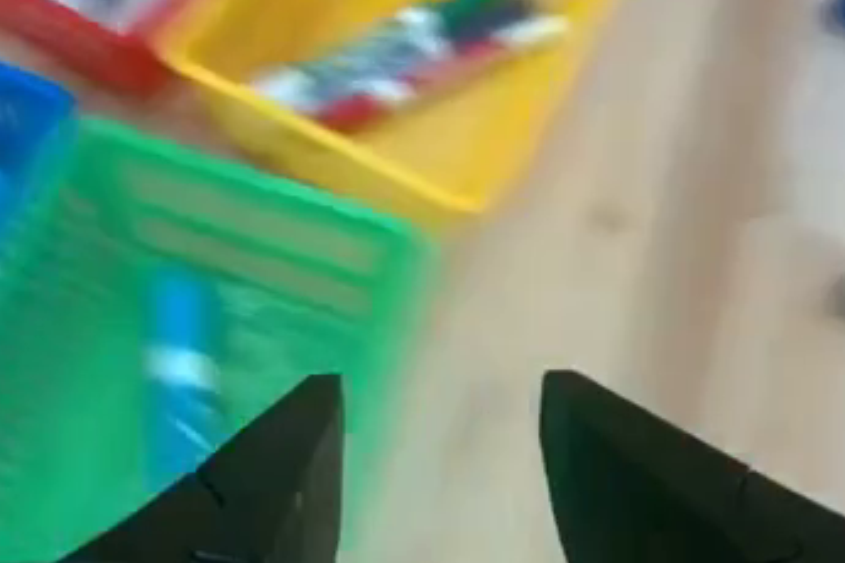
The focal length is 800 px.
(1) Do we move right or left to line up with the blue-capped marker @ x=182, y=378? Tell me briefly.
Solution: Left!
(2) Estimate how much forward motion is left before the fingertips come level with the blue-capped marker @ x=182, y=378. [millimetres] Tell me briefly.
Solution: Still 118 millimeters.
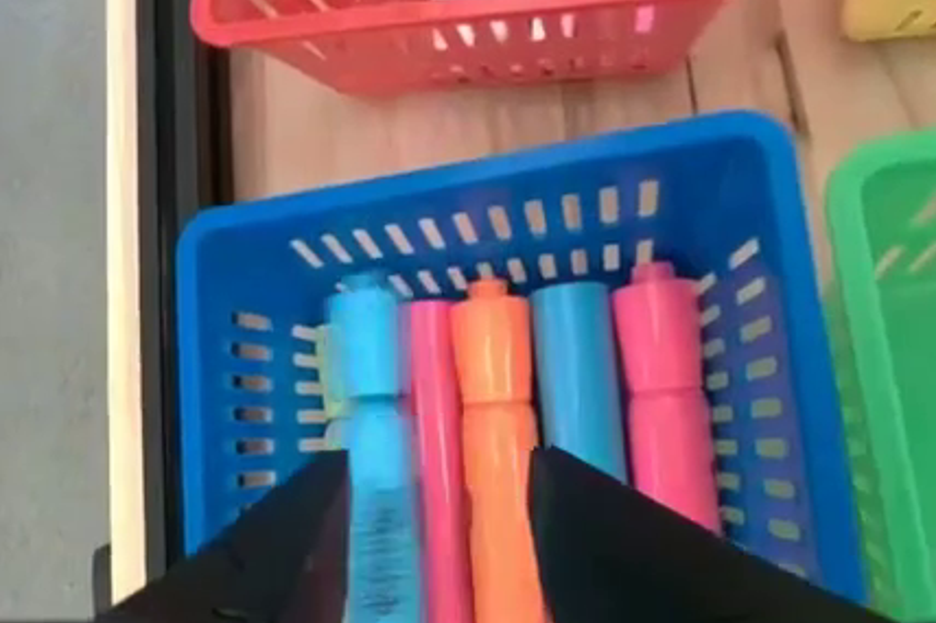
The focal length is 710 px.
(3) Do we move right or left to line up with the blue bin @ x=224, y=335? Tell me briefly.
Solution: Left!
(4) Estimate how much forward motion is left before the fingertips come level with the blue bin @ x=224, y=335. [millimetres] Tell me briefly.
Solution: Still 47 millimeters.
